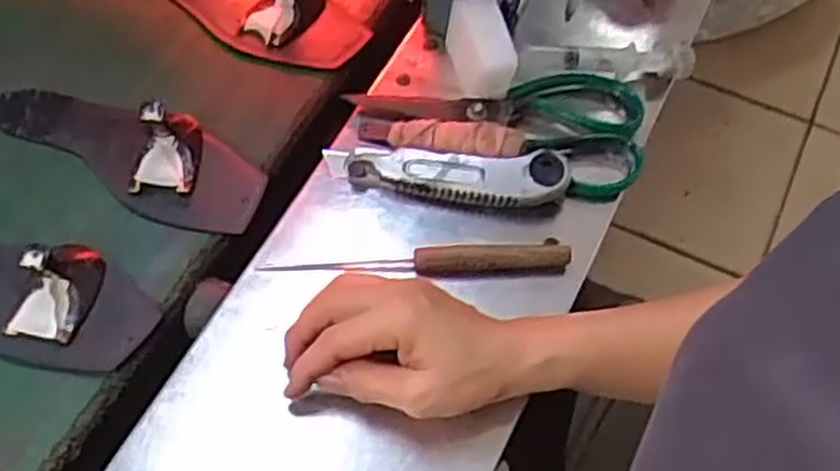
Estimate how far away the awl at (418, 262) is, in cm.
54.3
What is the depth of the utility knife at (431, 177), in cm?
57.2
